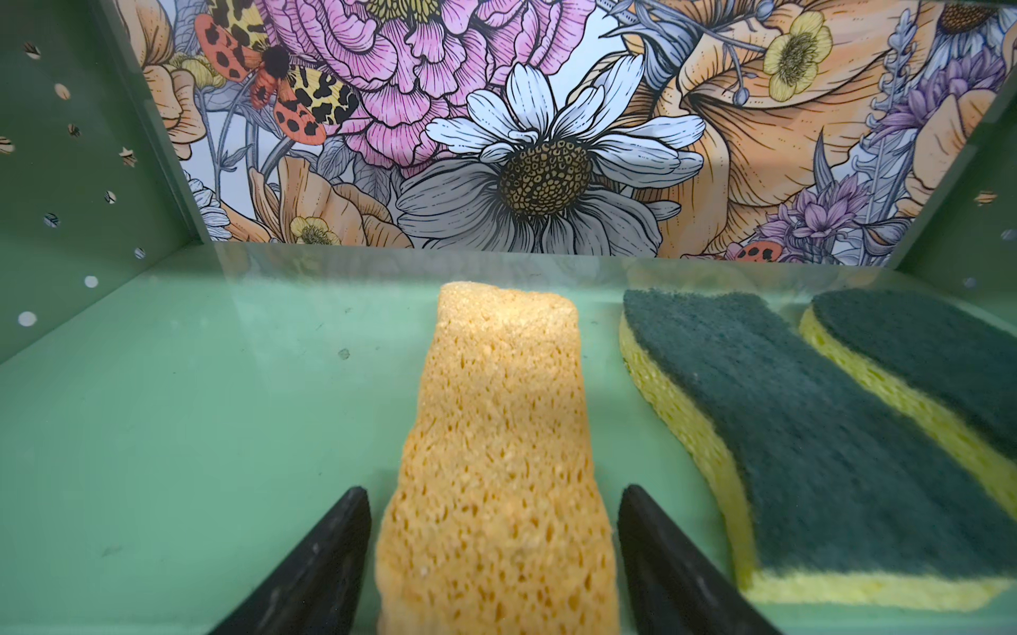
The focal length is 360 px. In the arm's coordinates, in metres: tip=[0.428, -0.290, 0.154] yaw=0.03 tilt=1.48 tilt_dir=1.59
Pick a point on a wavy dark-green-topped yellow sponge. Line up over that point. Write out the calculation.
Wavy dark-green-topped yellow sponge: pixel (859, 519)
Going straight down, the gripper lands at: (492, 512)
Error right in the image ≈ 0.089 m
Error up in the image ≈ -0.006 m
Image right, in the arm's axes = (cos(yaw), sin(yaw)) = (cos(0.03), sin(0.03)) = (1.000, 0.030)
Image up, in the arm's axes = (-sin(yaw), cos(yaw)) = (-0.030, 1.000)
Move = error right × image right + error up × image up = 0.089 × (1.000, 0.030) + (-0.006) × (-0.030, 1.000) = (0.089, -0.003) m
Target = tip + move = (0.428, -0.290) + (0.089, -0.003) = (0.517, -0.293) m
Distance to move = √(0.089² + (-0.003)²) = 0.089 m
Lined up already (within 0.02 m)? 0.089 ≥ 0.02, so no
